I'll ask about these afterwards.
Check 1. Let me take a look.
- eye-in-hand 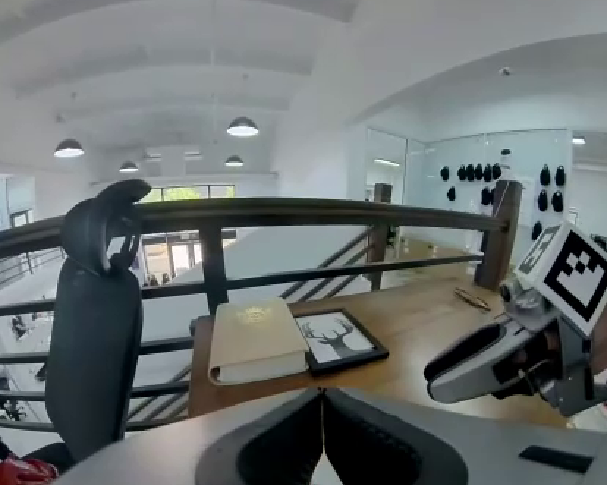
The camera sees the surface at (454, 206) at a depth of three hundred twenty-five centimetres.
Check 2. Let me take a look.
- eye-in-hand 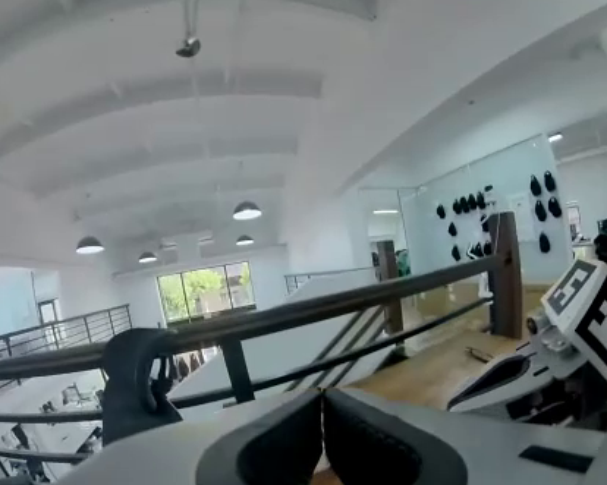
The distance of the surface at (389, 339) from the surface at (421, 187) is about three hundred ninety-two centimetres.
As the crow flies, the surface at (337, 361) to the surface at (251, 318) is thirty-four centimetres.
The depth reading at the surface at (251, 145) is four hundred ten centimetres.
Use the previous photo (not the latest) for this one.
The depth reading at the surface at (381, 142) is three hundred fifty-eight centimetres.
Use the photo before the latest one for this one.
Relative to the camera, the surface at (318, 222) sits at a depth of sixty-seven centimetres.
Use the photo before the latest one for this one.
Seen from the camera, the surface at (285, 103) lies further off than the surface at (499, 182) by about three hundred fifty-six centimetres.
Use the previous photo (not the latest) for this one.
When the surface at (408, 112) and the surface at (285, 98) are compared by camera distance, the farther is the surface at (285, 98).
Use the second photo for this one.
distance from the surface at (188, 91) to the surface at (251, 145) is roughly one hundred sixty-five centimetres
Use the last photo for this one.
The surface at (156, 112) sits two hundred seventy-two centimetres from the camera.
